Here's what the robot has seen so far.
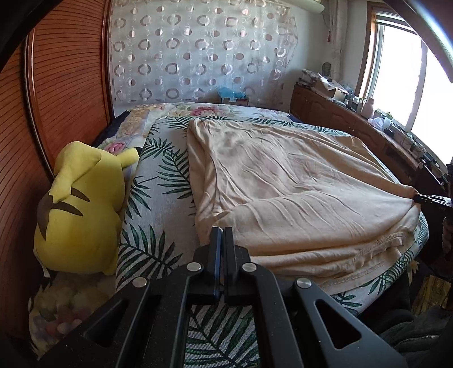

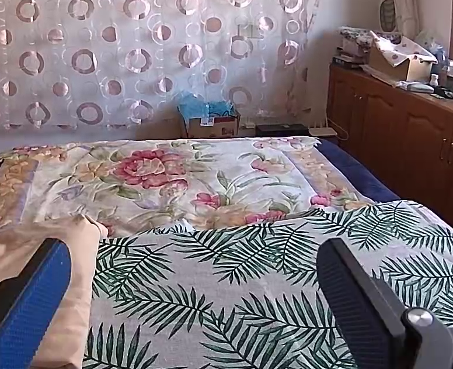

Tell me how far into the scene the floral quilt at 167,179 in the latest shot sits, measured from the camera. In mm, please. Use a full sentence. The camera sees the floral quilt at 167,179 in the latest shot at a depth of 1209 mm.
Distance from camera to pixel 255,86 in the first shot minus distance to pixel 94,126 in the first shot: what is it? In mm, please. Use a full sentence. The distance from the camera to pixel 255,86 in the first shot exceeds that to pixel 94,126 in the first shot by 1042 mm.
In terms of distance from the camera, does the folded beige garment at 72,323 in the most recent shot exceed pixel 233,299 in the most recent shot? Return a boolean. False
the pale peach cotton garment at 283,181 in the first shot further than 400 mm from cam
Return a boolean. False
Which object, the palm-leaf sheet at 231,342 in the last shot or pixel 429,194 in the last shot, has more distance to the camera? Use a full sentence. Checking the palm-leaf sheet at 231,342 in the last shot against pixel 429,194 in the last shot, the farther from the camera turns out to be pixel 429,194 in the last shot.
